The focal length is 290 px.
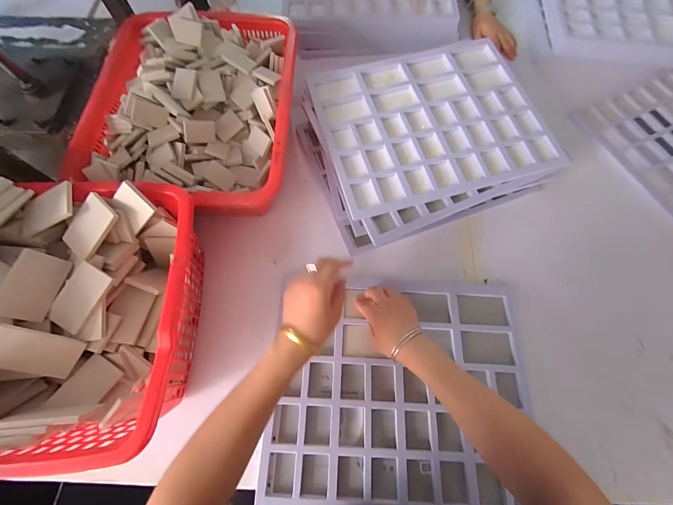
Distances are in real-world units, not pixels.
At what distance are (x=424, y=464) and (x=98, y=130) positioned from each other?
78.9 cm

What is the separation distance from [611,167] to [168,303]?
91.1 centimetres

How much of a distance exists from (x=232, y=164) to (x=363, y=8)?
19.98 inches

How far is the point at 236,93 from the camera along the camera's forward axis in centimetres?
55.3

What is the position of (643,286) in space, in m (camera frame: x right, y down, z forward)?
(0.700, 0.077, 0.661)

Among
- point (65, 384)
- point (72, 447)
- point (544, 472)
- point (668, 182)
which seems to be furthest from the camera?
point (668, 182)

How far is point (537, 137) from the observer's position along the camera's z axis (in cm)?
56.4

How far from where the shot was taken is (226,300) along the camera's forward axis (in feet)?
1.746

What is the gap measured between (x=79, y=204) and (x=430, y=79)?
67.0 centimetres

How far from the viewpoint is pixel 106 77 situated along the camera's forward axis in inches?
21.59

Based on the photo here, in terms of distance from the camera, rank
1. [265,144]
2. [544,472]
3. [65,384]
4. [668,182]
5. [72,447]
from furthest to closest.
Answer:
1. [668,182]
2. [265,144]
3. [65,384]
4. [72,447]
5. [544,472]

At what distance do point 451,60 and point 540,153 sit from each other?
0.895 feet

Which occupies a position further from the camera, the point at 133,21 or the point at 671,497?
the point at 133,21

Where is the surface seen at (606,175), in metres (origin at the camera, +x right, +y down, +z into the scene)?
(0.618, -0.175, 0.662)

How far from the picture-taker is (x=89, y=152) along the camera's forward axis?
19.98 inches

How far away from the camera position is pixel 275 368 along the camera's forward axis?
13.27 inches

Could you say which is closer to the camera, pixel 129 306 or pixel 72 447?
pixel 72 447

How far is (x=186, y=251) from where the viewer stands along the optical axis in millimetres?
399

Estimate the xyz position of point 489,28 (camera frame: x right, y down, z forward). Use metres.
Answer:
(0.379, -0.555, 0.719)

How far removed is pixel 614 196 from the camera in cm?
67.3

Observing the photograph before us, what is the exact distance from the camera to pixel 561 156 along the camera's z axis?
0.544 metres

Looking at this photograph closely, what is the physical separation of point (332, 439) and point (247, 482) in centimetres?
13.7

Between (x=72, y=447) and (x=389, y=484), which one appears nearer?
(x=72, y=447)
